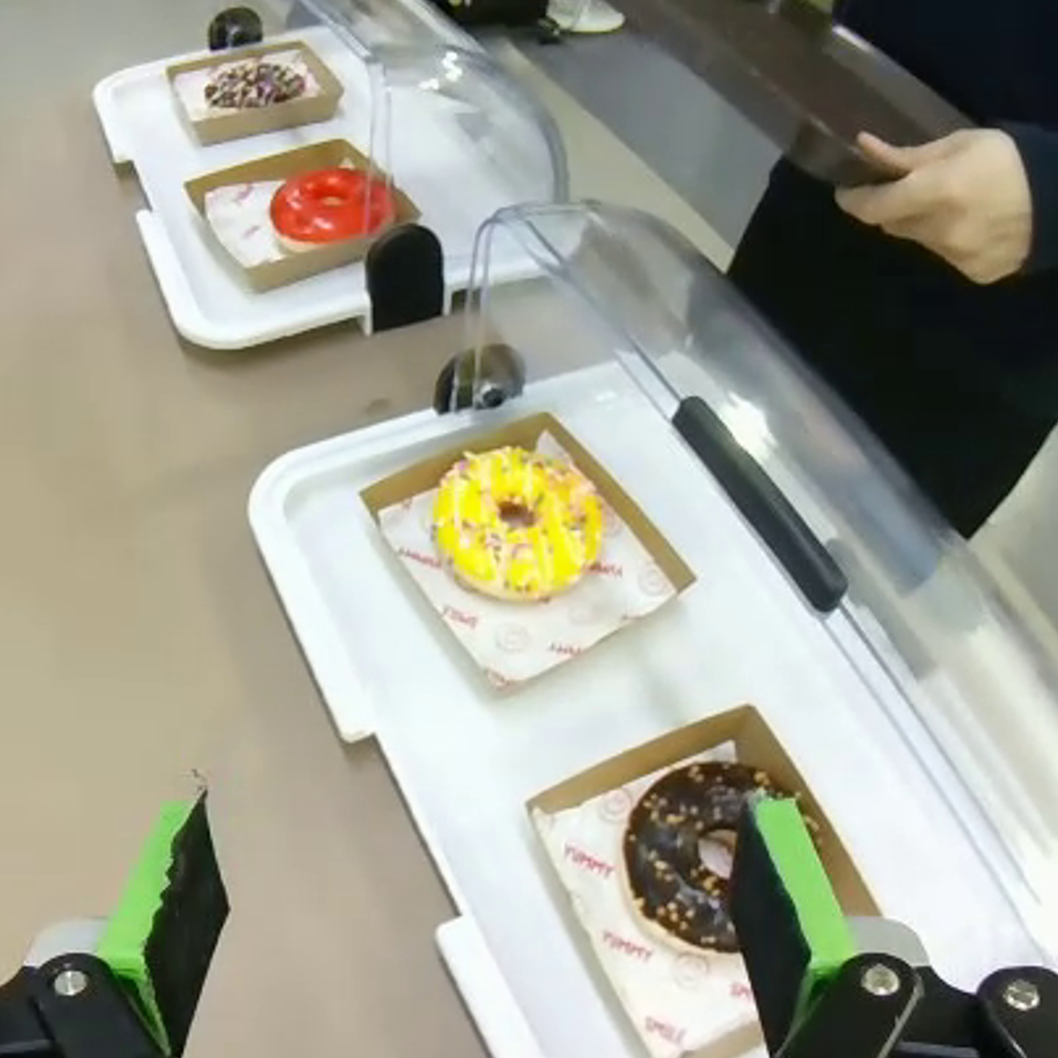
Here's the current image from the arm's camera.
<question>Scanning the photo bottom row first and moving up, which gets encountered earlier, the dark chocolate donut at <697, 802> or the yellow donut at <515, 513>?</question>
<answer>The dark chocolate donut</answer>
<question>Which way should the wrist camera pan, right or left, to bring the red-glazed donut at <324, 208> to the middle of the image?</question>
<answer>Left</answer>
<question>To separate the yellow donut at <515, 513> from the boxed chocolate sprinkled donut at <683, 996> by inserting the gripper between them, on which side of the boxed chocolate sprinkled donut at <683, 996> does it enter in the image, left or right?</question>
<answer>Left</answer>
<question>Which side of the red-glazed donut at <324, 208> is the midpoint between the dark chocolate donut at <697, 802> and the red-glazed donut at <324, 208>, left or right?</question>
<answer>Right</answer>
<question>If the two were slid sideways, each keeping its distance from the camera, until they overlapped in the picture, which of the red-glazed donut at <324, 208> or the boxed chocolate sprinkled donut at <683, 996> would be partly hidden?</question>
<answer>The red-glazed donut</answer>
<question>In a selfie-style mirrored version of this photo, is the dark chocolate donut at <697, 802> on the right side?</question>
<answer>No</answer>
